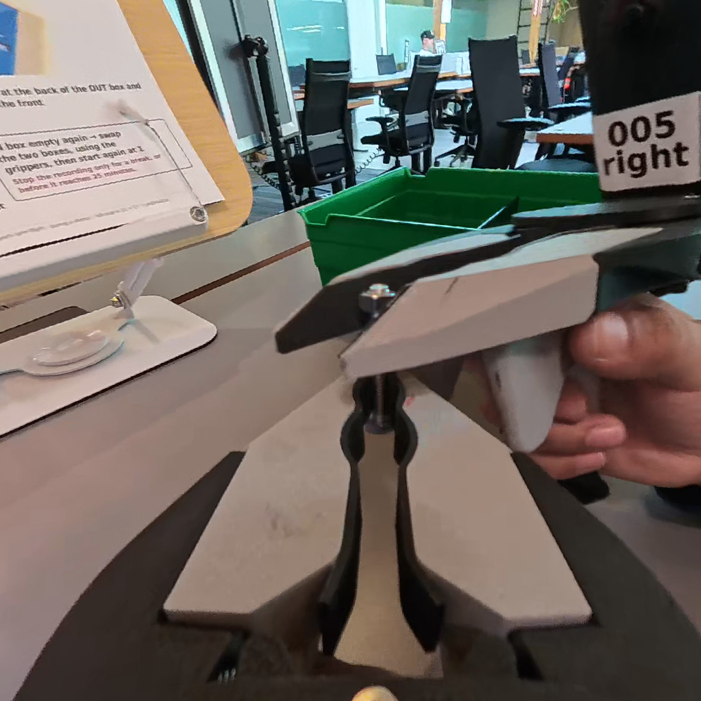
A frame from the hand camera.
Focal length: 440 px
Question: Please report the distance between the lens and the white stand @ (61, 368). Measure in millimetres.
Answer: Roughly 404 mm.

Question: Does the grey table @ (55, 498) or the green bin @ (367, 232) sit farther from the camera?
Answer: The green bin is further away.

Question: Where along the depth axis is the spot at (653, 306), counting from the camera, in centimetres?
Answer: The depth is 13.8 cm.

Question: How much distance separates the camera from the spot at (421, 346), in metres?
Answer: Roughly 0.099 m.

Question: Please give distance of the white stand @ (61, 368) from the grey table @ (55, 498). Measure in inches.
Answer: Around 6.4 in, point to point.

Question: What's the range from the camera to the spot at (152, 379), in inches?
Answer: That's 15.4 in.

